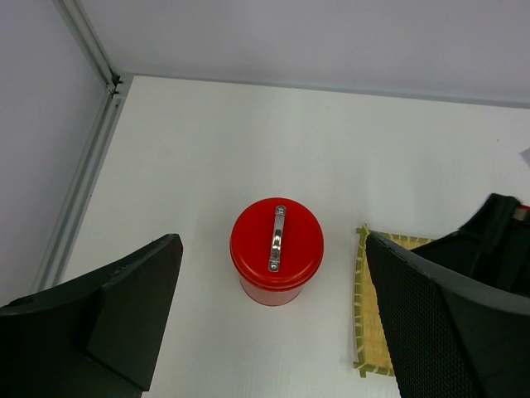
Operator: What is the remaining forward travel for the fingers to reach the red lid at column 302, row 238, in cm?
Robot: ~12.2 centimeters
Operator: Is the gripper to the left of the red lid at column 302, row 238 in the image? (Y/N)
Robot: Y
